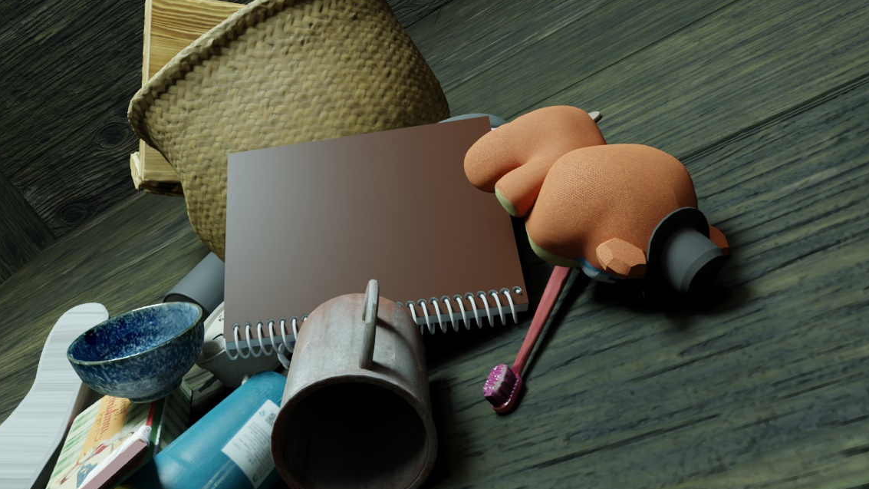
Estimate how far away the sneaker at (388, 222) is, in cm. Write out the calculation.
Opposite edges: (264, 262), (510, 217)
Real size parallel to the image plane ≈ 19.9 cm
Apparent size = √((510 - 264)² + (262 - 217)²) = 250 px
Focal length ≈ 700 px
Depth = focal length × real size / apparent size = 700 × 19.9 / 250 = 55.7 cm
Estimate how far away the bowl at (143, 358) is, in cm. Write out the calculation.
Opposite edges: (74, 371), (203, 324)
Real size parallel to the image plane ≈ 11.9 cm
Apparent size = √((203 - 74)² + (371 - 324)²) = 137 px
Depth = focal length × real size / apparent size = 700 × 11.9 / 137 = 60.8 cm
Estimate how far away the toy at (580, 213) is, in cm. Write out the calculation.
Opposite edges: (475, 143), (719, 268)
Real size parallel to the image plane ≈ 17.1 cm
Apparent size = √((719 - 475)² + (268 - 143)²) = 274 px
Depth = focal length × real size / apparent size = 700 × 17.1 / 274 = 43.7 cm
